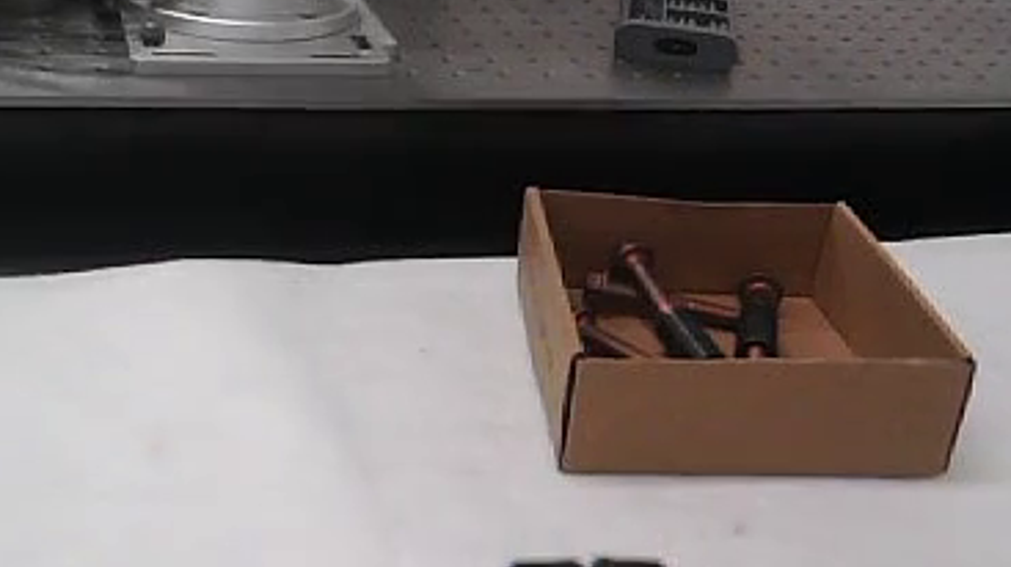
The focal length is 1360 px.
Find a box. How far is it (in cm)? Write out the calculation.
Pixel: (750, 411)
Edge pixels: (527, 329), (970, 353)
Size in pixels = √((970 − 527)² + (353 − 329)²) = 444 px
Real size ≈ 16.8 cm
Distance = focal length × real size ÷ size in pixels = 1360 × 16.8 ÷ 444 = 51.5 cm
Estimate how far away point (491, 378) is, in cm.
53.8
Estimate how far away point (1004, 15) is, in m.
0.952
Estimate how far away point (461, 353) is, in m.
0.553
